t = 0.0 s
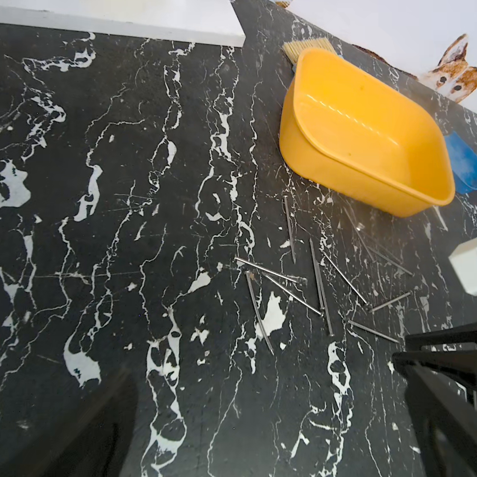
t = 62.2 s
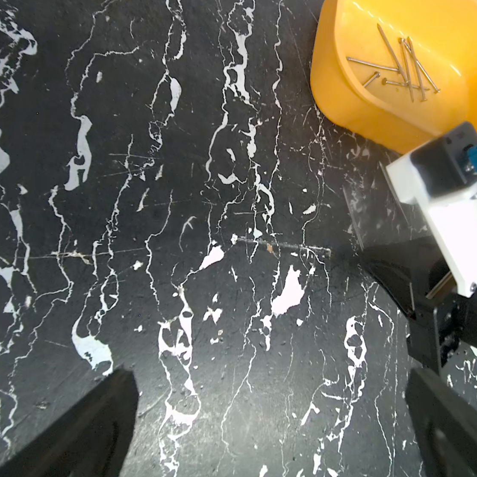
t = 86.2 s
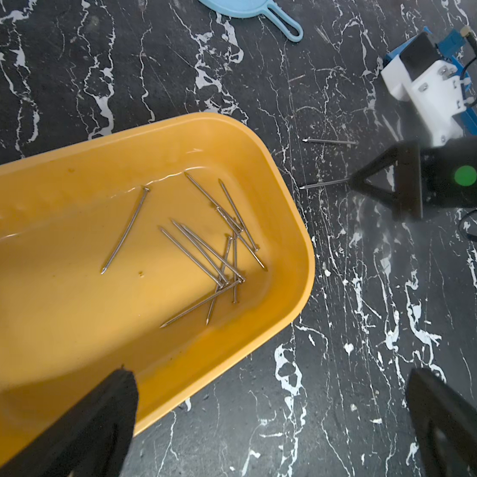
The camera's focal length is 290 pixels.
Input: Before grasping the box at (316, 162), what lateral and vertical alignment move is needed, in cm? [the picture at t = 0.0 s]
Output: Right 4.7 cm, up 0.1 cm
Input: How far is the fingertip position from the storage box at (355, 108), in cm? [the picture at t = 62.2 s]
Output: About 21.7 cm
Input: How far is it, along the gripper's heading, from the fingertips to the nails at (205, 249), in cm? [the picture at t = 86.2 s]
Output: About 15.7 cm
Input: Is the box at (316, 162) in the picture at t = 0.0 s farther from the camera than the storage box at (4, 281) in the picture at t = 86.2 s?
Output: Yes
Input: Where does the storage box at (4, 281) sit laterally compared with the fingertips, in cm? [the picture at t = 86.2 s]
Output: Left 19.0 cm
